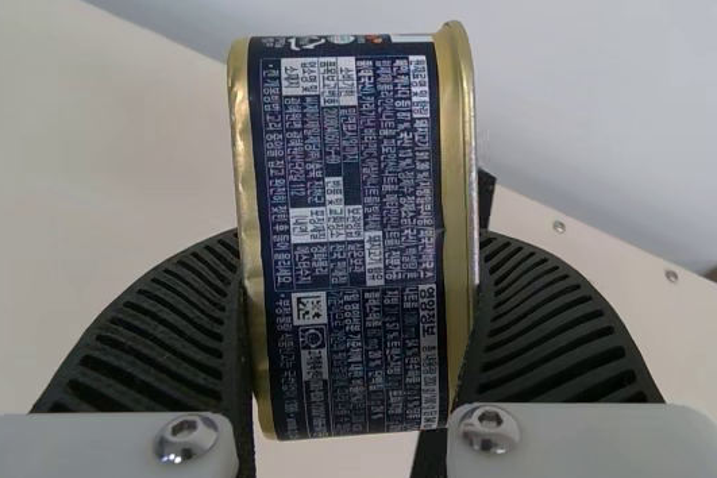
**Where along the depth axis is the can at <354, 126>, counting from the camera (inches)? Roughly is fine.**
4 inches

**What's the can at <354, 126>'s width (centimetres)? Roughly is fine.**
4 centimetres

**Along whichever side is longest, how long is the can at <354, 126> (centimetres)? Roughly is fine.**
8 centimetres

